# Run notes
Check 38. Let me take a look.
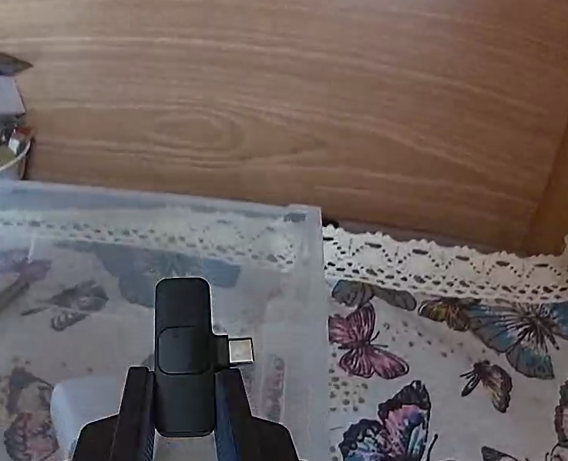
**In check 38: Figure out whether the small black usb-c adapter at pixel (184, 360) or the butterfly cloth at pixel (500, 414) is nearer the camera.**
The small black usb-c adapter.

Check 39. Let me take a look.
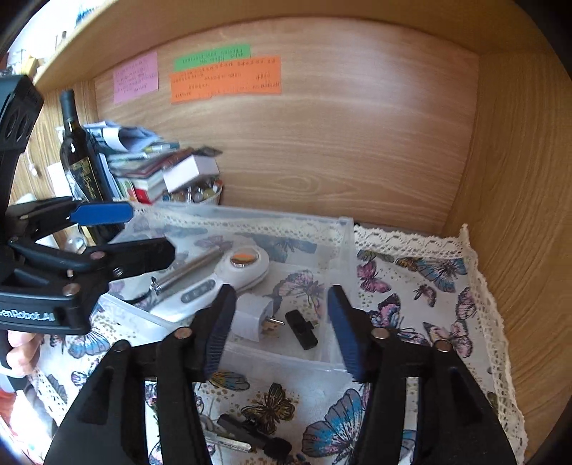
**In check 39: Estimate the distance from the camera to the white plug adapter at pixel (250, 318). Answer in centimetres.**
17.5 cm.

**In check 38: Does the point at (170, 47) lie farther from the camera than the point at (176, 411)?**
Yes.

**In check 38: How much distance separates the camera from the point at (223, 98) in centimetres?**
33.7 cm.

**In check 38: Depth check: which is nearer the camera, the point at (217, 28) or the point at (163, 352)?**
The point at (163, 352).

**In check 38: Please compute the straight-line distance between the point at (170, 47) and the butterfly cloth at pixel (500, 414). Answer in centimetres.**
31.3 cm.

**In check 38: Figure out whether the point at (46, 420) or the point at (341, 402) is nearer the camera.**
The point at (46, 420).

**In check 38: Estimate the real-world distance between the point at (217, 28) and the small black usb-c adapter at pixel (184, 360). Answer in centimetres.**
26.3 cm.

